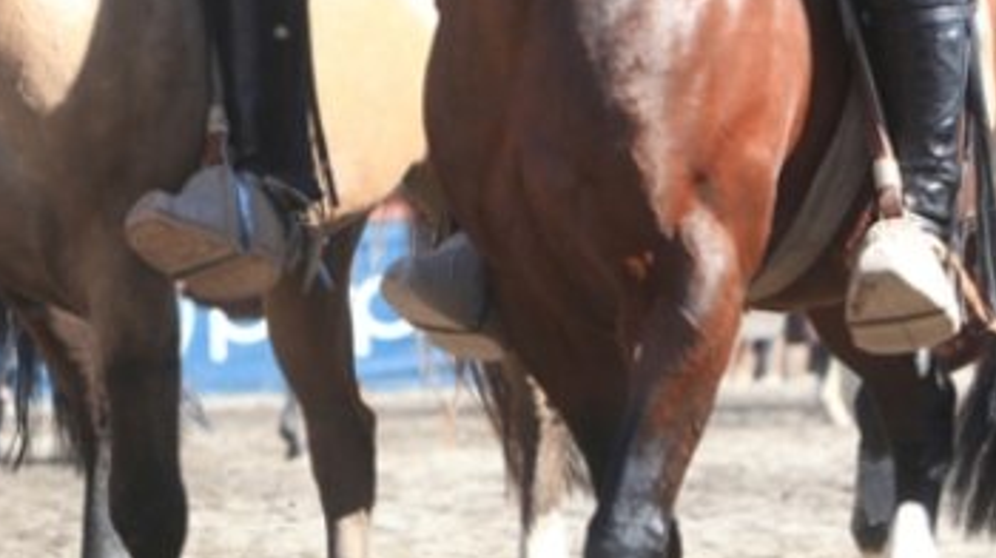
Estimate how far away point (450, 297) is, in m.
6.992
